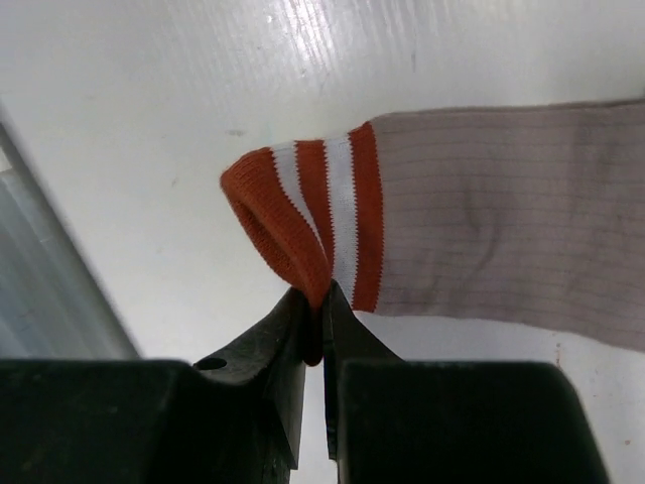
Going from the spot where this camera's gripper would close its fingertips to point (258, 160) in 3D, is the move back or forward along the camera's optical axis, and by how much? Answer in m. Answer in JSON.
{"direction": "back", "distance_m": 0.022}

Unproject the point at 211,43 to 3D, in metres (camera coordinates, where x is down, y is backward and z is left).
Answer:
(-0.076, -0.152, 0.046)

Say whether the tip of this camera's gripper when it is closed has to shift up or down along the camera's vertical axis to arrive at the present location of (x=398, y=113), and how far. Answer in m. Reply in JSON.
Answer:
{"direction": "up", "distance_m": 0.064}

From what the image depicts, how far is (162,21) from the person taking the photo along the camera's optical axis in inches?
6.04

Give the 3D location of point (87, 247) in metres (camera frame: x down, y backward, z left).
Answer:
(0.004, -0.213, 0.132)

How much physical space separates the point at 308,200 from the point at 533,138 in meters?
0.078

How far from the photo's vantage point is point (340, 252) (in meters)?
0.153

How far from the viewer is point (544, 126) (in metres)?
0.130

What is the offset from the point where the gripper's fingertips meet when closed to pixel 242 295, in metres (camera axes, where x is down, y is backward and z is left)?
(0.009, -0.047, 0.038)

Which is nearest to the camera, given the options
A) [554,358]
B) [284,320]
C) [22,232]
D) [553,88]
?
[284,320]

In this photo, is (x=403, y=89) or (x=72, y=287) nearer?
(x=403, y=89)

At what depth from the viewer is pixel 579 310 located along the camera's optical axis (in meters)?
0.150

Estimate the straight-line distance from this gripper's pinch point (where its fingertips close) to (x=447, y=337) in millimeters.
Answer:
65

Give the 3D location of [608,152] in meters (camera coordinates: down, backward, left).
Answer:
(-0.028, -0.127, -0.090)

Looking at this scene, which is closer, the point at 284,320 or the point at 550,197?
the point at 284,320

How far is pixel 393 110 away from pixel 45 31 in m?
0.154

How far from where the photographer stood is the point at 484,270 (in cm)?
15.1

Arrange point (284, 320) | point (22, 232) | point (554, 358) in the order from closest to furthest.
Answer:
point (284, 320) < point (554, 358) < point (22, 232)

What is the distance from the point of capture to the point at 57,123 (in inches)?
7.35

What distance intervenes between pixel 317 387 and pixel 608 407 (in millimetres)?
130

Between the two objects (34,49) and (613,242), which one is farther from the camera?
(34,49)

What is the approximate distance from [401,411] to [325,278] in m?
0.101

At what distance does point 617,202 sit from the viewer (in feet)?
0.430

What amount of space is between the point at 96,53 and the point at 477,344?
20.5cm

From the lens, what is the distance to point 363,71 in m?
0.140

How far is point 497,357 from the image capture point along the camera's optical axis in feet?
0.558

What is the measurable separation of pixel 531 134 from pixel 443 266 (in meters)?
0.056
